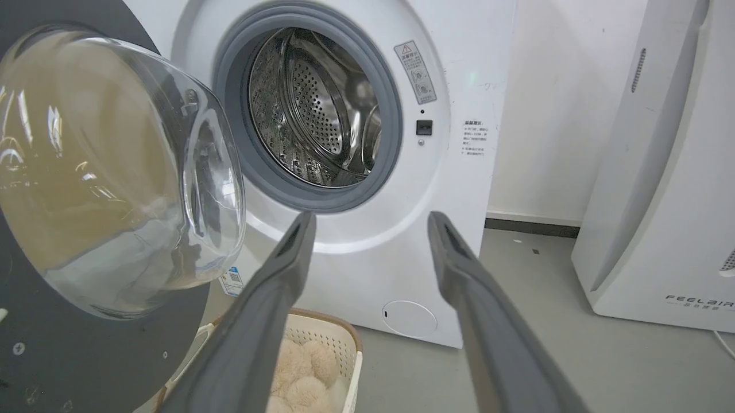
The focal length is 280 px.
Q: Depth estimate for point 274,32, please. I need it in metres. Just the number.
A: 0.428
Q: Looking at this photo, what's the depth of point 464,379 in metres? Just the number.
A: 0.543
Q: farther from camera: point 406,246 than point 599,27? (Y/N)
A: N.
Q: What's the z-distance of point 536,30 from the camera in metres? Just the number.
A: 0.694
